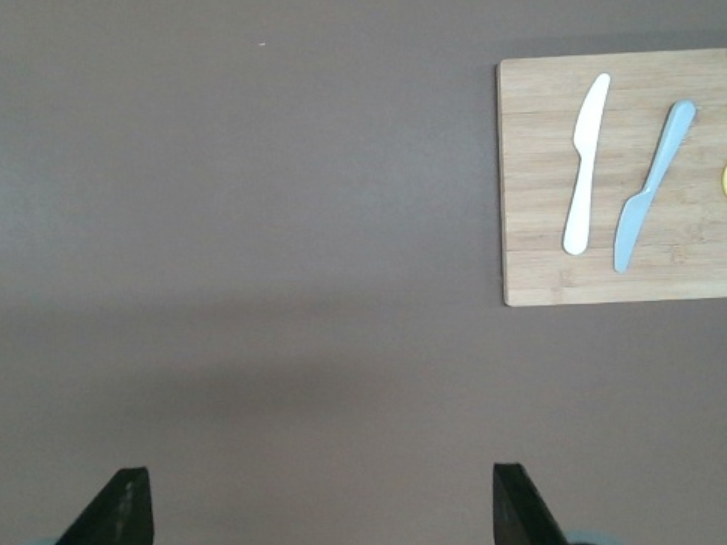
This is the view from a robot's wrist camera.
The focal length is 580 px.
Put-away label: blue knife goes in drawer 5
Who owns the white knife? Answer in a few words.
Can't tell from the photo.
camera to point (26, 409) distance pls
approximately 0.600 m
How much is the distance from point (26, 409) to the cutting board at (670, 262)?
approximately 0.671 m
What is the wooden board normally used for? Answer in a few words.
Cutting food on.
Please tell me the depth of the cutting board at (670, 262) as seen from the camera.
approximately 0.566 m
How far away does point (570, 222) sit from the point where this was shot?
approximately 0.561 m
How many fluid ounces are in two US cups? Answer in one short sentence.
Two US cups hold 16 fluid ounces.
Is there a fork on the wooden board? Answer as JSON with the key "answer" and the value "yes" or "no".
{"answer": "no"}
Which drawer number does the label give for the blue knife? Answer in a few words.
Drawer 5.
